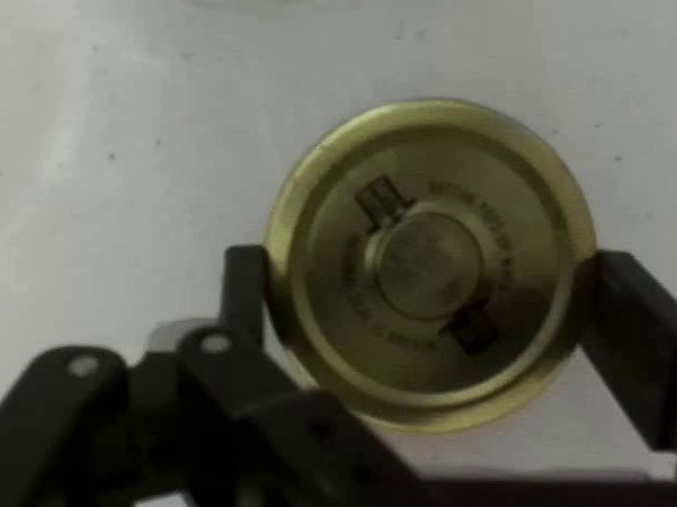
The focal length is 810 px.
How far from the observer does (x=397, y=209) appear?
0.535 feet

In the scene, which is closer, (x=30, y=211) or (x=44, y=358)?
(x=44, y=358)

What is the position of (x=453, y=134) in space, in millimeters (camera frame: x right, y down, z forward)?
(23, -24, 161)

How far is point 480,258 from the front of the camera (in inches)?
6.49

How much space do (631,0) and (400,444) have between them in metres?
0.109

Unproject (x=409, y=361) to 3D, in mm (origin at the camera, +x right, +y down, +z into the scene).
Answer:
(14, 22, 167)

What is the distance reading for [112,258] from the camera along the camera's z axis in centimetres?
18.1

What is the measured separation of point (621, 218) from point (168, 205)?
99 millimetres

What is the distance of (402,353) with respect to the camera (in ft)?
0.546

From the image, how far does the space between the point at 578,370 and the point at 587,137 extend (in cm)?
5.1

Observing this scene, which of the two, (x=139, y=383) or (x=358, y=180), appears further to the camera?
(x=358, y=180)

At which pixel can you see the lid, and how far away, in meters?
(429, 268), 0.165 meters

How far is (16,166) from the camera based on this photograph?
0.177m

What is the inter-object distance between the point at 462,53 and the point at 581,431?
88 millimetres

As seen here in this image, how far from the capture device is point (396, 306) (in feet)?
0.543

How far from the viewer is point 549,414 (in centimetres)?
18.7

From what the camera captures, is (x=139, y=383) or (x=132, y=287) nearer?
(x=139, y=383)

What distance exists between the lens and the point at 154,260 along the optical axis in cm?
18.1
